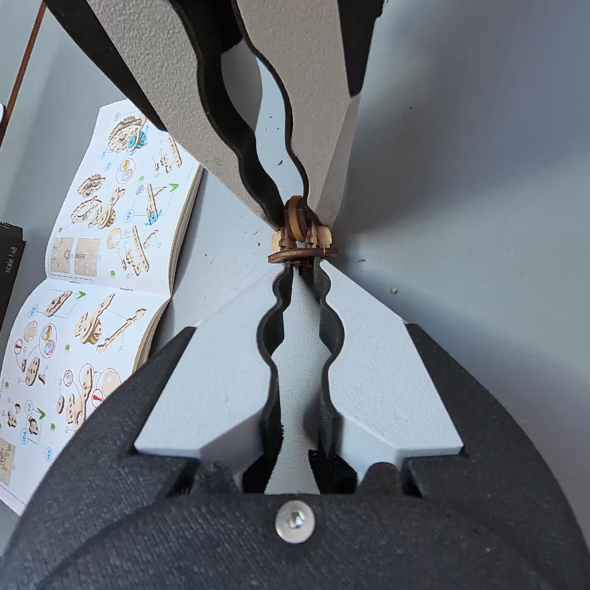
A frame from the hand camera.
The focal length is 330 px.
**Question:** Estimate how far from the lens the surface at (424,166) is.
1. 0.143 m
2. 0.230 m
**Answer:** 1. 0.143 m

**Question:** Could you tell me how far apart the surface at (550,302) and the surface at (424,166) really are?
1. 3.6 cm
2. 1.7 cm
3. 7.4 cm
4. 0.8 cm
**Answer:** 3. 7.4 cm

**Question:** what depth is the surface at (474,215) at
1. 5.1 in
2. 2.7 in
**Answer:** 1. 5.1 in

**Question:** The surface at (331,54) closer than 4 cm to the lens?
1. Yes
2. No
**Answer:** 2. No

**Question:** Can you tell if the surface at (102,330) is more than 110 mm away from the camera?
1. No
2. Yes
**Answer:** 2. Yes

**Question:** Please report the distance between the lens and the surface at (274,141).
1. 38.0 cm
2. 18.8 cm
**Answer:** 2. 18.8 cm

